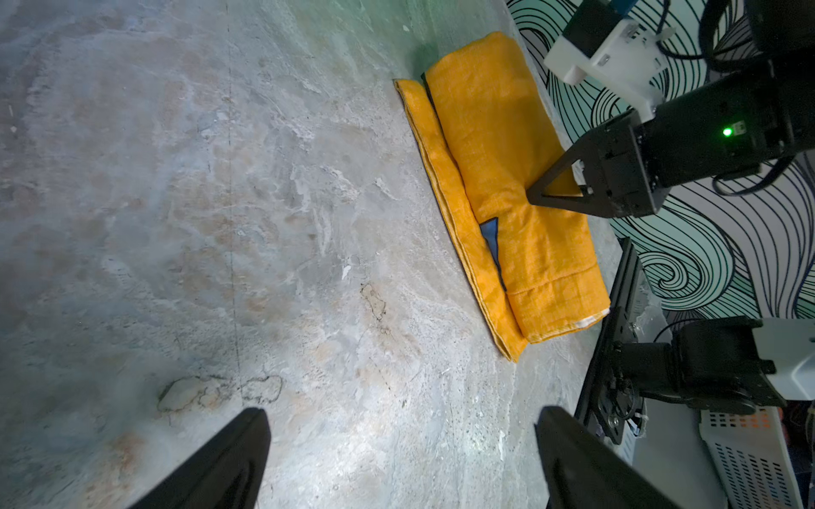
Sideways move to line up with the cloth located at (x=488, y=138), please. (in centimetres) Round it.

right: 9 centimetres

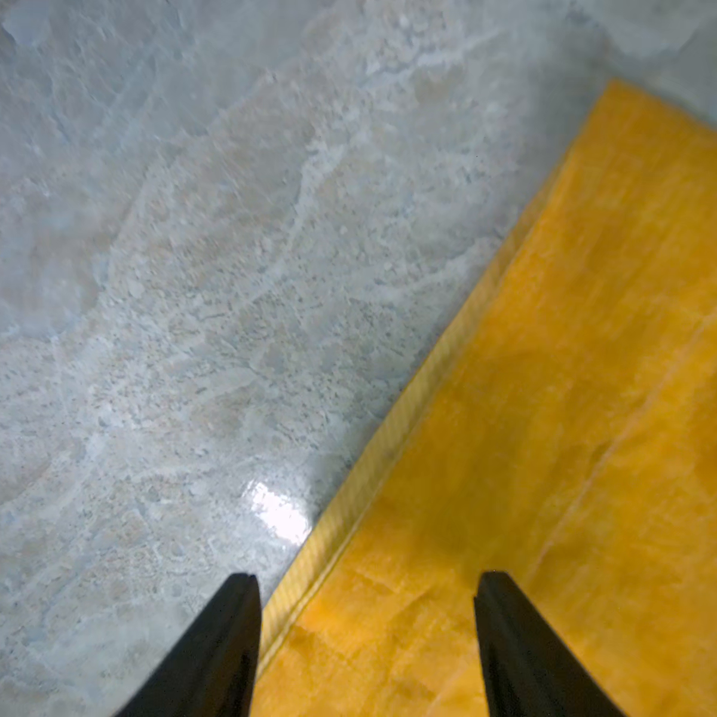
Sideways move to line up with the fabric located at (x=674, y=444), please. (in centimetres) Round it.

right: 8 centimetres

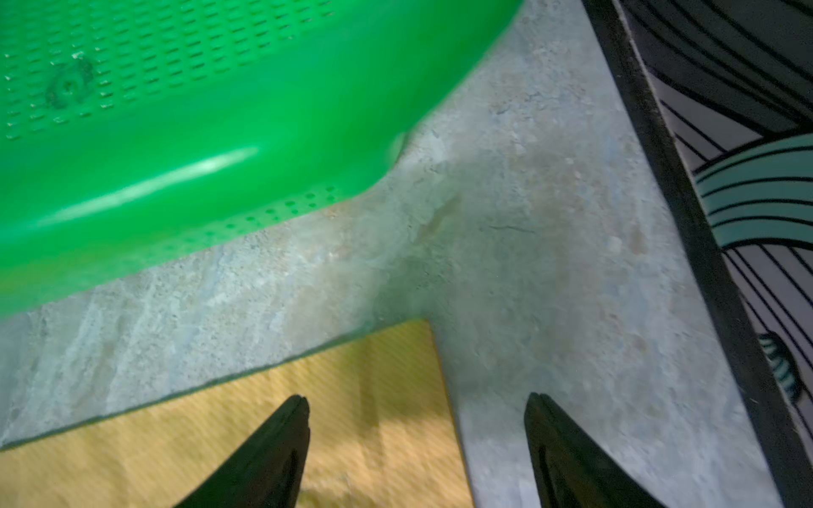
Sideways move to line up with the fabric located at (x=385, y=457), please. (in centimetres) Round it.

left: 1 centimetre

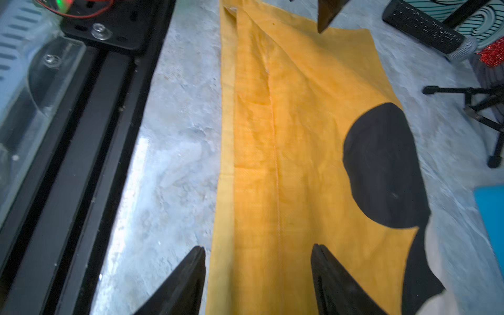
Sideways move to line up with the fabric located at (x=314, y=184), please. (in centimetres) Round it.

right: 6 centimetres

